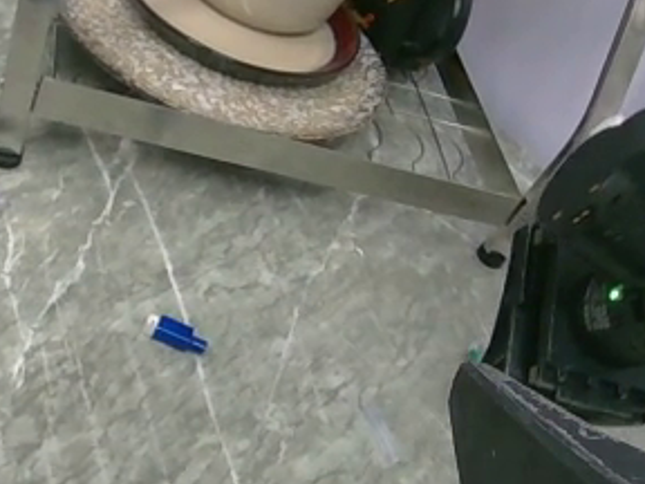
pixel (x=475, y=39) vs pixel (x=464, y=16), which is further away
pixel (x=475, y=39)
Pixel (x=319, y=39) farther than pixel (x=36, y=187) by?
roughly 147 mm
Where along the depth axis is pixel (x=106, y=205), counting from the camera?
roughly 582 mm
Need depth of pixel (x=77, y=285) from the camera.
roughly 531 mm
